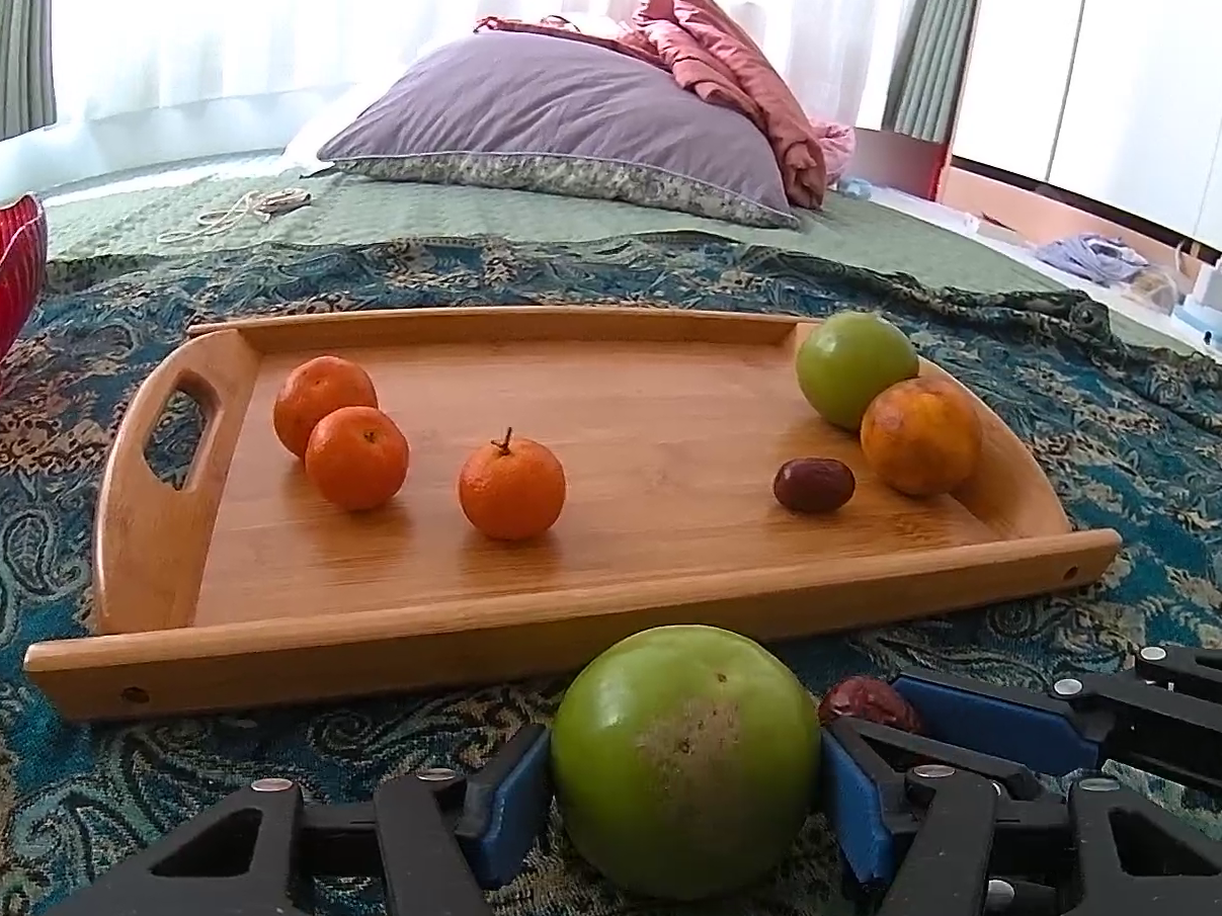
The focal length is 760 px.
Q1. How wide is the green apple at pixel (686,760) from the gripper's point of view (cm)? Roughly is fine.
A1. 5cm

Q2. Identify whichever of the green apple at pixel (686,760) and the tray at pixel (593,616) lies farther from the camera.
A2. the tray

